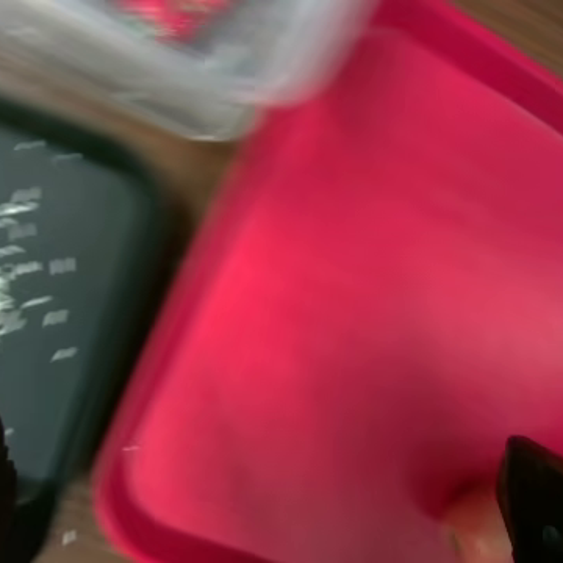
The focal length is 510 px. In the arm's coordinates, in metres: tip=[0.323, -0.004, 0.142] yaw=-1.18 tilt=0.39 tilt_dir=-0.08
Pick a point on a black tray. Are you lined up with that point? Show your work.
Black tray: at (86, 265)
Spot straight below the gripper: (196, 318)
Offset right in the picture ≈ -0.049 m
Offset up in the picture ≈ 0.026 m
Picture right, in the arm's axes = (cos(yaw), sin(yaw)) = (cos(-1.18), sin(-1.18)) = (0.381, -0.925)
Picture up, in the arm's axes = (-sin(yaw), cos(yaw)) = (0.925, 0.381)
Move = offset right * picture right + offset up * picture up = -0.049 * (0.381, -0.925) + 0.026 * (0.925, 0.381) = (0.005, 0.055) m
Target = tip + move = (0.323, -0.004) + (0.005, 0.055) = (0.328, 0.051) m
Distance to move = sqrt(0.005^2 + 0.055^2) = 0.055 m
Lined up (within 0.02 m)? 0.055 >= 0.02, so no
